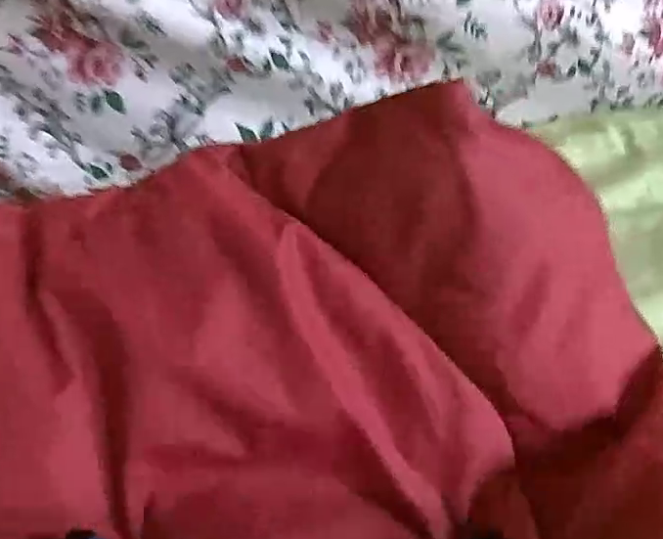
**Less than 8 cm between the lens and pixel (644, 491)?**
No.

**Less than 20 cm between the lens and pixel (659, 1)?**
No.

**Less than 6 cm between the lens and pixel (147, 479)?**
No.

**Less than 10 cm between the lens and pixel (550, 116)?**
No.

**Less than 10 cm between the lens and pixel (282, 53)?**
No.

**Less than 17 cm between the lens and pixel (352, 459)?**
Yes.

**How far off is pixel (408, 395) from whoever took this picture? Use a full sentence.**
Pixel (408, 395) is at a depth of 11.0 cm.

